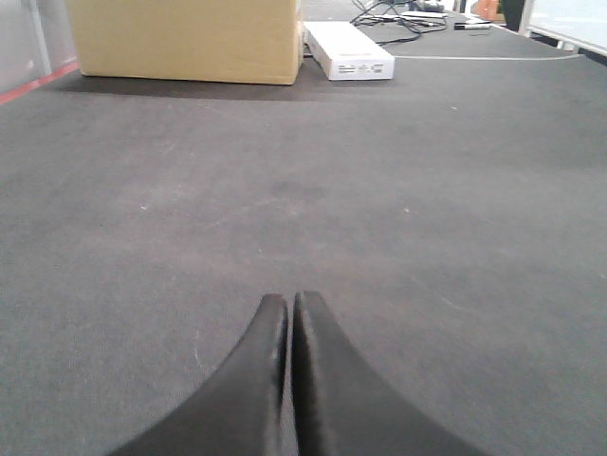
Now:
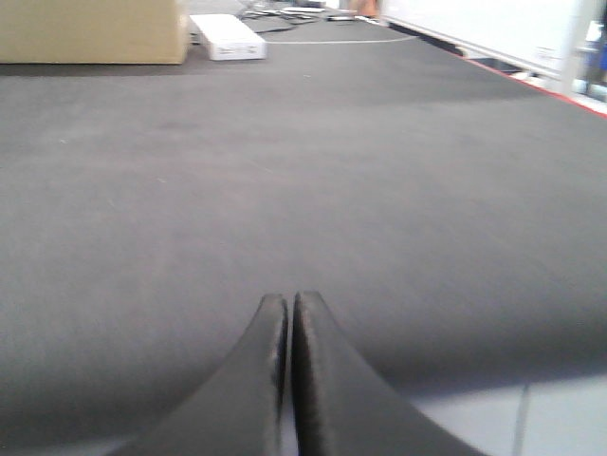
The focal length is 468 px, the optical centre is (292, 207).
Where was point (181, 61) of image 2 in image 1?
[294, 81]
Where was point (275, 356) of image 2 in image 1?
on the gripper
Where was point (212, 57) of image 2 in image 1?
[330, 76]
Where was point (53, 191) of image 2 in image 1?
[116, 319]
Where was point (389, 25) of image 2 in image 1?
[534, 35]
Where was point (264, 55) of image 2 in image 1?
[391, 75]
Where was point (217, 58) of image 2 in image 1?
[336, 78]
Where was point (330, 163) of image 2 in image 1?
[550, 297]
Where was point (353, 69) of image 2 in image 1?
[515, 101]
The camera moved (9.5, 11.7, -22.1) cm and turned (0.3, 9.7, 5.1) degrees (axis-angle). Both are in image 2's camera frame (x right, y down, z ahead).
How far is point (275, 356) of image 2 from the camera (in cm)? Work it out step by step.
In image 1: it moves with the camera, so can't triangulate
Depth by eye ≈ 8.7 cm
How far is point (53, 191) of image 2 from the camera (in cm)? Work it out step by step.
In image 1: (116, 319)
Lens distortion: small
Corrected for the turn = (116, 319) rotated by (-0.3, -9.7, -5.1) degrees = (30, 351)
Parallax in y = 351 - 191 = 160 px
Pixels from centre = 351 - 207 = 144 px
Depth = (focal length * move down - pixels from centre * move ahead) / parallax = (468 * 11.7 - 144 * (-22.1)) / 160 = (5475.6 - (-3182.4)) / 160 = 8658 / 160 = 54.1 cm
